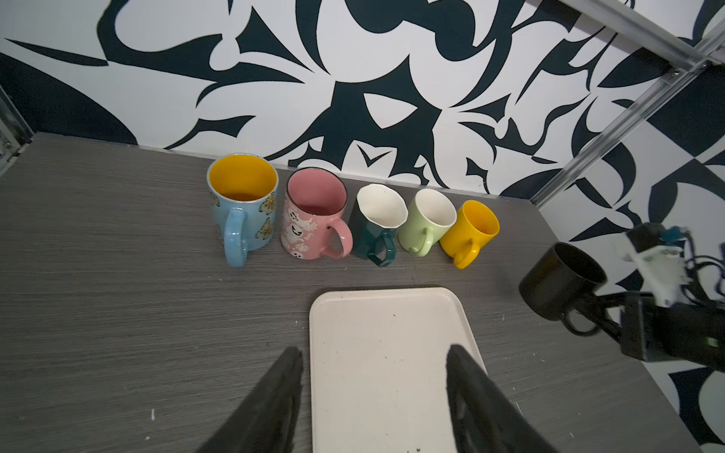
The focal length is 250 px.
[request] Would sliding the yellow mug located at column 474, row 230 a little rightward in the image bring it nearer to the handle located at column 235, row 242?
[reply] No.
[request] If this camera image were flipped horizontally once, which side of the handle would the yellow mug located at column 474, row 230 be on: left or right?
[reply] Left.
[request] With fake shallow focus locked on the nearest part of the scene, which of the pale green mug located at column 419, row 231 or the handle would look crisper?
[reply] The handle.
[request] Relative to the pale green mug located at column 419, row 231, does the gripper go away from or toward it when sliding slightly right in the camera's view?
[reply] Toward.
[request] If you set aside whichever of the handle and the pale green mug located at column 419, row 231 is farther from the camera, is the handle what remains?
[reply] Yes.
